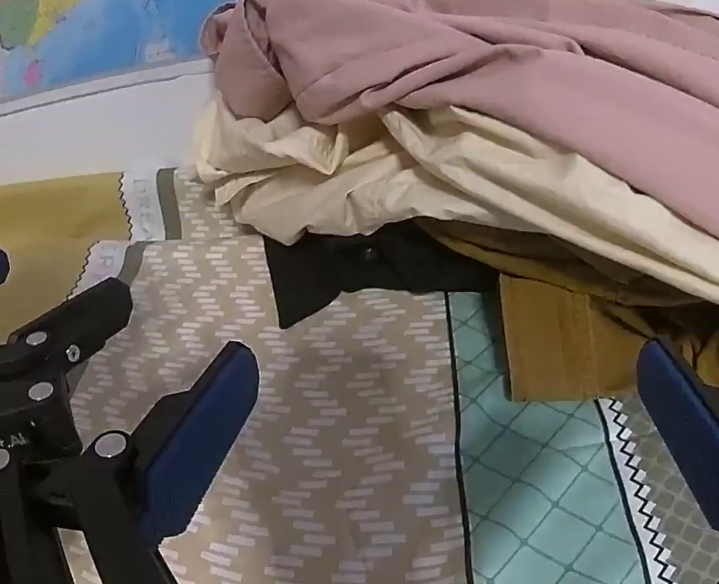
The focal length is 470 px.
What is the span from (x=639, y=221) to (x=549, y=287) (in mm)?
86

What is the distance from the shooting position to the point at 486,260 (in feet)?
0.87

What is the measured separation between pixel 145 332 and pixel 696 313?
1.272 ft

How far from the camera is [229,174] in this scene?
34.8cm

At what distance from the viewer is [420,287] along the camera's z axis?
341mm

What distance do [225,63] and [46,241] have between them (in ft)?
1.17

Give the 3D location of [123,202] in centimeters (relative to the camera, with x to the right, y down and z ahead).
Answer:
(-27.5, -9.0, 48.4)

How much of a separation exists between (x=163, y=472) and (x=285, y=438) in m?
0.20

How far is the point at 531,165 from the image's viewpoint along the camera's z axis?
19.7cm

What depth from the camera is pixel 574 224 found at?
19.1 centimetres

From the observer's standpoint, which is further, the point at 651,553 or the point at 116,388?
the point at 116,388

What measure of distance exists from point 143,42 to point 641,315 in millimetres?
496

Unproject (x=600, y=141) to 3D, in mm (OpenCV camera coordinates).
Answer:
(108, -66, 183)

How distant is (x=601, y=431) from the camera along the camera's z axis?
22.8cm

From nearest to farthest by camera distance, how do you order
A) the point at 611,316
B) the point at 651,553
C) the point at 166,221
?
the point at 651,553 → the point at 611,316 → the point at 166,221

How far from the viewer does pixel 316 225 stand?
1.025ft

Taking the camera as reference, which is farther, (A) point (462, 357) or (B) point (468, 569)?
(A) point (462, 357)

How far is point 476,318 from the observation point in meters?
0.32

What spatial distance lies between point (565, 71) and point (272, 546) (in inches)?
11.10

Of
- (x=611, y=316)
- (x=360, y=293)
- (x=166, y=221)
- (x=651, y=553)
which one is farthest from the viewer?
(x=166, y=221)

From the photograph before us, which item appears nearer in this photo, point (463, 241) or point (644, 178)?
point (644, 178)

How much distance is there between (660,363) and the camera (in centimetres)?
9.0

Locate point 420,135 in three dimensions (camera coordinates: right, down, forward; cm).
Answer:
(3.1, -8.3, 23.7)
